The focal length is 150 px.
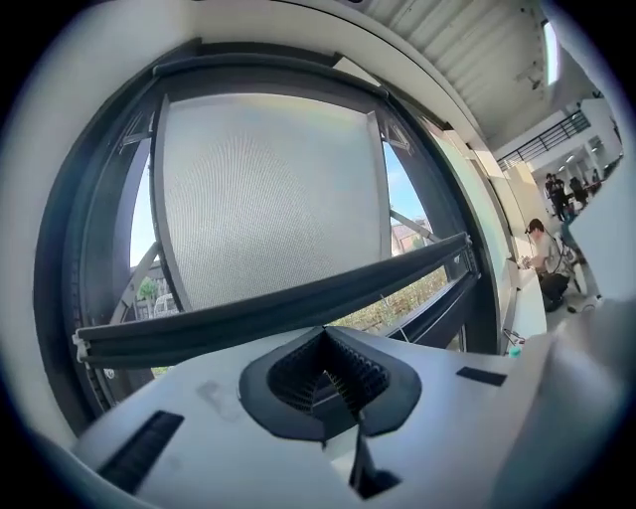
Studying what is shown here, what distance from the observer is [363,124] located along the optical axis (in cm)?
51.3

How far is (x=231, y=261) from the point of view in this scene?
1.285 ft

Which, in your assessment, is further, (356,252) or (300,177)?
(356,252)

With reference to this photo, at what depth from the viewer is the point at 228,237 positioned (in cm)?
38.1

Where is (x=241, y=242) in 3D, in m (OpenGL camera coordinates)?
(-0.226, 0.034, -0.399)

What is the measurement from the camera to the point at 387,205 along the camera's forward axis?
571mm

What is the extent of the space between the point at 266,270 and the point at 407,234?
1.757 feet

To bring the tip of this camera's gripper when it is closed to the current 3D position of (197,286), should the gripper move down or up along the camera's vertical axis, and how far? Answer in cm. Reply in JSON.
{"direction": "down", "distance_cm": 4.2}

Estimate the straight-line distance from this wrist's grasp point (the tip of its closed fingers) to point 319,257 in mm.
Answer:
401

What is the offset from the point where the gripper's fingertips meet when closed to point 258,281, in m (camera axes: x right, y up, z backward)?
(-0.196, -0.032, -0.321)

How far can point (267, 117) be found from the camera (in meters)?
0.37

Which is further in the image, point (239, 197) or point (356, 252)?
point (356, 252)

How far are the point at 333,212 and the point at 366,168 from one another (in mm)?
248

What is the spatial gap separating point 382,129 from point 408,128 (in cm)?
13.1

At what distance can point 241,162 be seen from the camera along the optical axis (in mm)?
367

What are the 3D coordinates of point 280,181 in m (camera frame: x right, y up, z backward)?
(-0.123, 0.221, -0.424)

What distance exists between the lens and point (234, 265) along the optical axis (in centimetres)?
39.7

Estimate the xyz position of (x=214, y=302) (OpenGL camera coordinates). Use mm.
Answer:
(-318, -146, -380)

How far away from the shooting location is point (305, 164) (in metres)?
0.45

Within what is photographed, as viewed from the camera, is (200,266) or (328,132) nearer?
(200,266)

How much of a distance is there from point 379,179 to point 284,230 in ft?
1.45

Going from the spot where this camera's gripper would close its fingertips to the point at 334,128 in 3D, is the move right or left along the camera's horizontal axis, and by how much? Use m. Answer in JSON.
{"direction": "right", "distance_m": 0.042}

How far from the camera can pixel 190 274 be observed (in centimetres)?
34.5

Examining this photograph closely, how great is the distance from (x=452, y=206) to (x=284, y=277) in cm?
56.9

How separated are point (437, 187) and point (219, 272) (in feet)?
2.34
